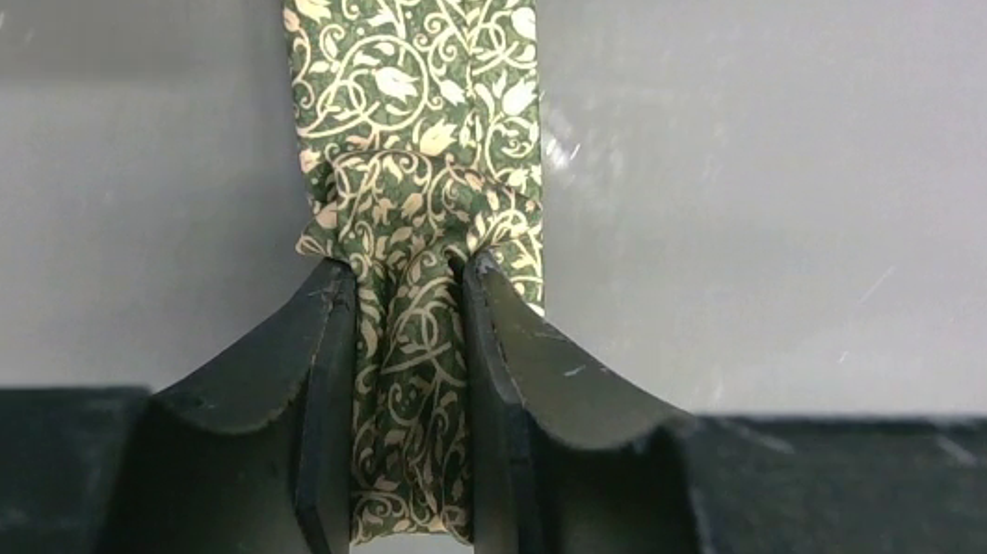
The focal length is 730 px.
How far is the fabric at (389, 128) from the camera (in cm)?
14.3
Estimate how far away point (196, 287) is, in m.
0.159
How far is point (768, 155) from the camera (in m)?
0.149
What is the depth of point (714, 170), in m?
0.150
